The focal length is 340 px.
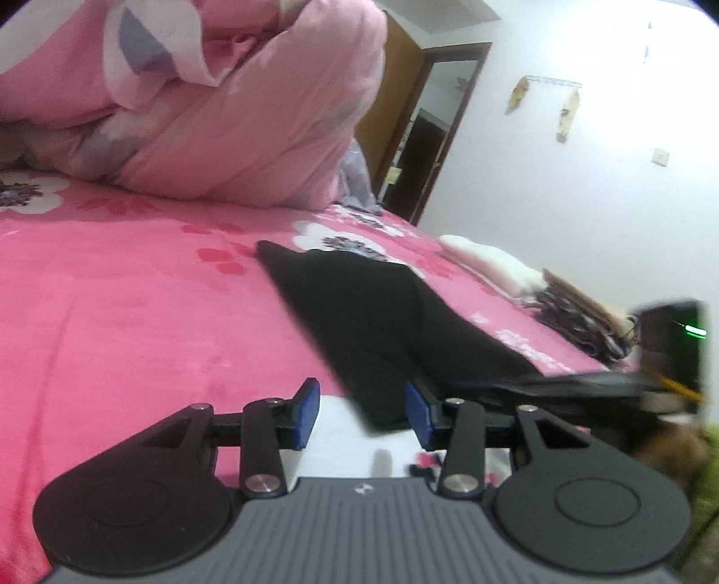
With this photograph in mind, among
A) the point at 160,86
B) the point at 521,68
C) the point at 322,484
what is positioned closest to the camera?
the point at 322,484

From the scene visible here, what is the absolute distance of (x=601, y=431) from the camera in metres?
0.149

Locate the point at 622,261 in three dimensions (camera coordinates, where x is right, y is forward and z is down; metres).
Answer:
(1.232, 1.217, -0.215)

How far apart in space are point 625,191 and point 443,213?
1252 millimetres

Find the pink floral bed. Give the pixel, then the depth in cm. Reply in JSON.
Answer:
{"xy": [135, 315], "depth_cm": 18.9}

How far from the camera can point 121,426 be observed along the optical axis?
0.115 m

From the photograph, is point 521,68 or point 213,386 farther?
point 521,68

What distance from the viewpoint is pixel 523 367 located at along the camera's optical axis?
30.4 centimetres

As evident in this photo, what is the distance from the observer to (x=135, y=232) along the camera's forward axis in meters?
0.315

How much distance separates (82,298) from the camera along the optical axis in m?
0.173

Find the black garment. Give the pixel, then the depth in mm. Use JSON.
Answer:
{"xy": [382, 324], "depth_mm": 304}

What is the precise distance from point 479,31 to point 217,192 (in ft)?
9.034

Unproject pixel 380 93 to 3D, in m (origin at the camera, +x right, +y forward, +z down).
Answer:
(0.167, 2.364, -1.758)

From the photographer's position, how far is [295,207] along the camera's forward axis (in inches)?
27.93

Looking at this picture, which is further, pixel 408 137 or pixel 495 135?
pixel 408 137

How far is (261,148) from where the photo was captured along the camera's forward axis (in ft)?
1.486

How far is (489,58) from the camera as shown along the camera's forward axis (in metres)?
1.858

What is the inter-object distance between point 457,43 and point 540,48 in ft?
2.872

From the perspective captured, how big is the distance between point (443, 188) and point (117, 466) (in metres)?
2.420
